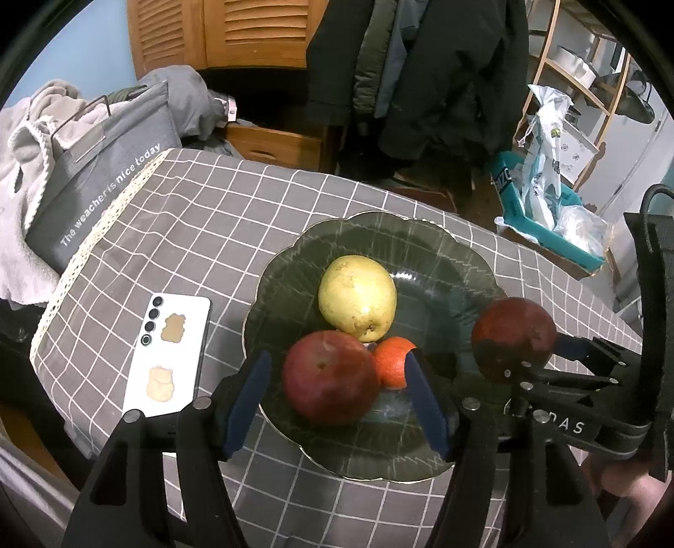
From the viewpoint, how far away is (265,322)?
0.21 metres

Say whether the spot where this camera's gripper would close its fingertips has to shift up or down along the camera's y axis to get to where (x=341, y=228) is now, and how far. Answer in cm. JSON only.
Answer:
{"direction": "up", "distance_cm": 9.0}

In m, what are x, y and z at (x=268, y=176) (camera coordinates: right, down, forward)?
(-0.086, -0.140, 0.308)

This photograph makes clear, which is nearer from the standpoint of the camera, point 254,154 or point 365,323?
point 365,323

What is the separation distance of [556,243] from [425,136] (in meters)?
0.36

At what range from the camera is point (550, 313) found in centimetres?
26.0

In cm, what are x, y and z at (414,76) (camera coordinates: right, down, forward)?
(13.9, -36.4, 32.7)

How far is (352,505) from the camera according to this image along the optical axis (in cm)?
15.6

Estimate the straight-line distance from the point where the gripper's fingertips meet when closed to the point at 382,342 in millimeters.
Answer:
86

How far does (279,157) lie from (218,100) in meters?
0.27

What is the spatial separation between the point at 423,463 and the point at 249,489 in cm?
14.6

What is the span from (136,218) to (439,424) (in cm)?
38.5

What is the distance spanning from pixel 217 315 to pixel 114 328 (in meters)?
0.13

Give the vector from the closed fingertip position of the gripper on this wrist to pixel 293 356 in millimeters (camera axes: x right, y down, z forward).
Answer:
(-29, 17, 47)

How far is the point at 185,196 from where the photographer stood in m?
0.29

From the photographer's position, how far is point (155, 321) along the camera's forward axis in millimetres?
212

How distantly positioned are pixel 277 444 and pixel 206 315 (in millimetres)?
138

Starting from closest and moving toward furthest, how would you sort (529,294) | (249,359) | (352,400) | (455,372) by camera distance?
(249,359)
(352,400)
(455,372)
(529,294)

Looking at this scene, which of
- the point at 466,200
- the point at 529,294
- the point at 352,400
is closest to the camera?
the point at 352,400

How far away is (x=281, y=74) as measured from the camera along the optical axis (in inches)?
23.19

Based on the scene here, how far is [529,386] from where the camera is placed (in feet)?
0.29

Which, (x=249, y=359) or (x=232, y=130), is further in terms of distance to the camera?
(x=232, y=130)

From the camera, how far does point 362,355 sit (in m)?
0.18

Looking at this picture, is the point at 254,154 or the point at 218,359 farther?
the point at 254,154

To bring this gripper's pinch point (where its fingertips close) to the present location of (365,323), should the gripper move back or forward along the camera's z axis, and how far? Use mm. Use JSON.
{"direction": "forward", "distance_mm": 68}

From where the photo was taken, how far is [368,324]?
0.20 metres

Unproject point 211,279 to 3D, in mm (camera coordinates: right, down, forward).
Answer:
(-134, -6, 258)
